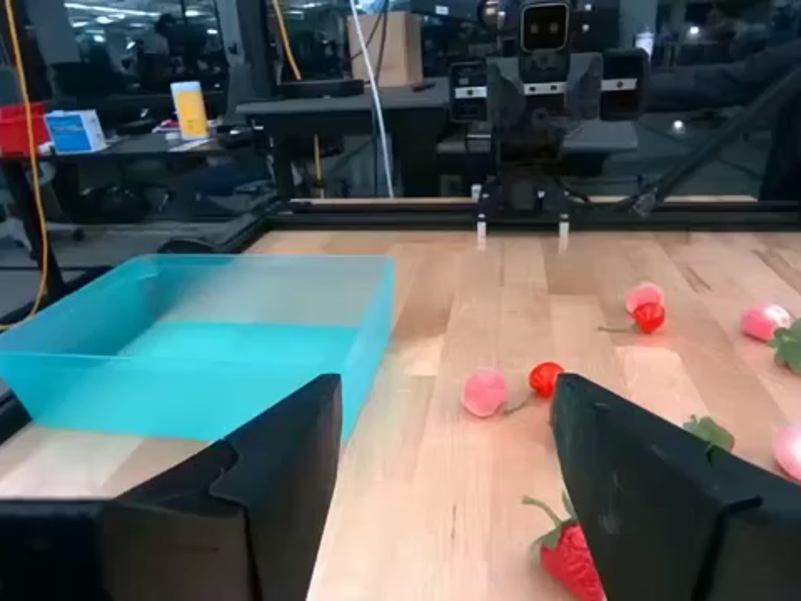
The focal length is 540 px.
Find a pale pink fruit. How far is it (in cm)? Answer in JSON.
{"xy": [484, 386], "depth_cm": 36.5}
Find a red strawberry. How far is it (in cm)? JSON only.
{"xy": [561, 550], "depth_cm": 24.3}
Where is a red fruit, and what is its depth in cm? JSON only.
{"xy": [539, 378], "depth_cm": 38.1}
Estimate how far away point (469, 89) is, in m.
0.538
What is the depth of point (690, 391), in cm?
38.2
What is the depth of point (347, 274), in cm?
46.8
